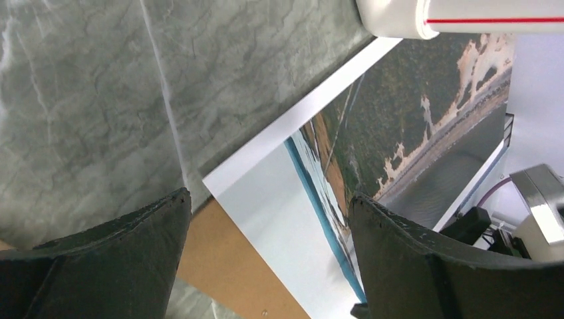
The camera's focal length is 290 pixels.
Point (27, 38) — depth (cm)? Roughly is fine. Roughly 10 centimetres from the viewpoint.
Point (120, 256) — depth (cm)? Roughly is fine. Roughly 8 centimetres from the viewpoint.
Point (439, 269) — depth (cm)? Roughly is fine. Roughly 6 centimetres from the viewpoint.
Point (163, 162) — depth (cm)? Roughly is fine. Roughly 14 centimetres from the viewpoint.
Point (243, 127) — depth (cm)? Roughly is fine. Roughly 17 centimetres from the viewpoint.
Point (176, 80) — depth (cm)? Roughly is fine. Roughly 14 centimetres from the viewpoint.
